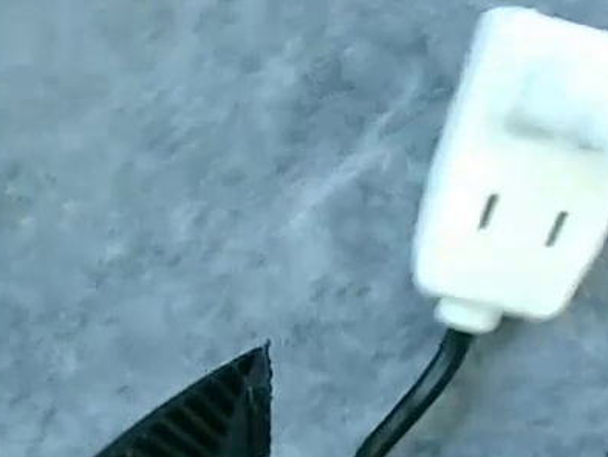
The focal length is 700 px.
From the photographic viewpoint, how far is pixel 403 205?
0.138 meters

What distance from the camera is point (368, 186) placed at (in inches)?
5.44

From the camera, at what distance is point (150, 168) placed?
0.144m

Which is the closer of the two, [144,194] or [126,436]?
[126,436]

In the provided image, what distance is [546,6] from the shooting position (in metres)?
0.123

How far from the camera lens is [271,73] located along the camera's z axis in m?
0.134

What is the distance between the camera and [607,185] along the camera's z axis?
0.111m

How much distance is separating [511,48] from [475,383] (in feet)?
0.242

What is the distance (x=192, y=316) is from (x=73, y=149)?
1.70 inches

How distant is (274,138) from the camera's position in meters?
0.138

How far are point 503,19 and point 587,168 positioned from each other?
0.026 m

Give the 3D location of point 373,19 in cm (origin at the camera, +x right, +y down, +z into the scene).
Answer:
(1.2, -3.7, 12.8)

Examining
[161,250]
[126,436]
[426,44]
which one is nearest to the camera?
[126,436]

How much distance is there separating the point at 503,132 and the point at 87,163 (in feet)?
0.274

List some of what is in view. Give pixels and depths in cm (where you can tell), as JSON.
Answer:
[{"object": "cord", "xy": [392, 436]}, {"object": "socket", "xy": [515, 197], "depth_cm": 11.4}]

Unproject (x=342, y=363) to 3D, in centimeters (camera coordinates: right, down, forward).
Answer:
(0.9, 3.0, 15.2)

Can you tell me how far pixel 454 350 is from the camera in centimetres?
14.3

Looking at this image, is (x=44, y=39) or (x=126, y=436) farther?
(x=44, y=39)
